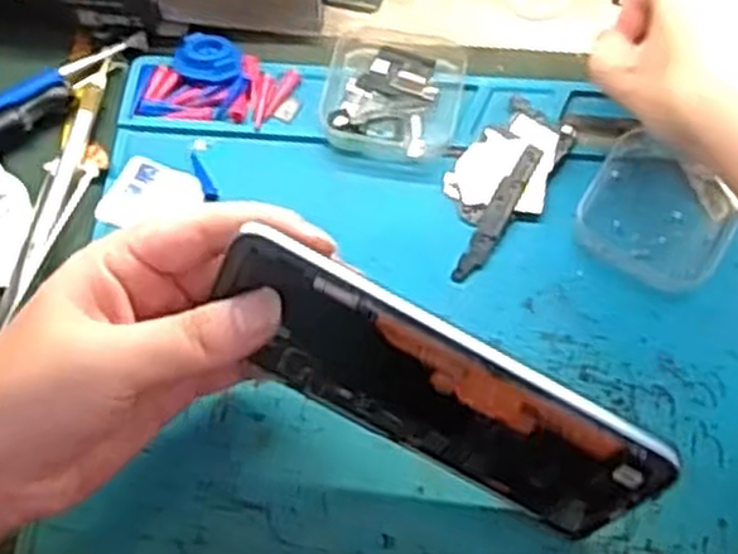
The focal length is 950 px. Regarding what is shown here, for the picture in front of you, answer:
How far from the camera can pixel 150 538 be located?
371 mm

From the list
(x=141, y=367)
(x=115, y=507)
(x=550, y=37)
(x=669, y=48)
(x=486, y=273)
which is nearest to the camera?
(x=141, y=367)

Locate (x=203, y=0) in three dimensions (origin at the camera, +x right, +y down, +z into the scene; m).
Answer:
(-0.079, -0.133, 0.455)

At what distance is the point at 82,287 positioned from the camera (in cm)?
31.7

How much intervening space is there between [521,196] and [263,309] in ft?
0.526

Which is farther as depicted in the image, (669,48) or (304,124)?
(304,124)

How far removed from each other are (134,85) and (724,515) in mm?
326

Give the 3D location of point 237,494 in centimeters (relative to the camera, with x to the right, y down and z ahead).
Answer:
(-5.2, 8.6, 37.8)

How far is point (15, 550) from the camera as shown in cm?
36.5

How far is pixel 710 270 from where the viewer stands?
1.334 feet

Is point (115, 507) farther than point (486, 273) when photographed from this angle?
No

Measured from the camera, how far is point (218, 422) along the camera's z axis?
1.286 feet

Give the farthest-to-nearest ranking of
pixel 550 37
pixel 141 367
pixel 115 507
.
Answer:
pixel 550 37 > pixel 115 507 > pixel 141 367

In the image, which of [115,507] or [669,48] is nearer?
[669,48]

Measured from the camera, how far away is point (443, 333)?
30.7cm

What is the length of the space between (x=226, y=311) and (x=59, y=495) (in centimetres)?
8.7

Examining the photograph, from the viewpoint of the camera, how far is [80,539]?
37.0cm

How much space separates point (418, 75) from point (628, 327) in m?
0.155

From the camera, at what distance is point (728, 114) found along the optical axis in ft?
1.046

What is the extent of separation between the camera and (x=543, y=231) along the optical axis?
42.2 centimetres

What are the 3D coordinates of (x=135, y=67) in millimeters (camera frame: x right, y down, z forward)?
(-113, -102, 462)

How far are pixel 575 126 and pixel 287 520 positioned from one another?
0.220m

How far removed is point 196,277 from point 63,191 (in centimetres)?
12.9
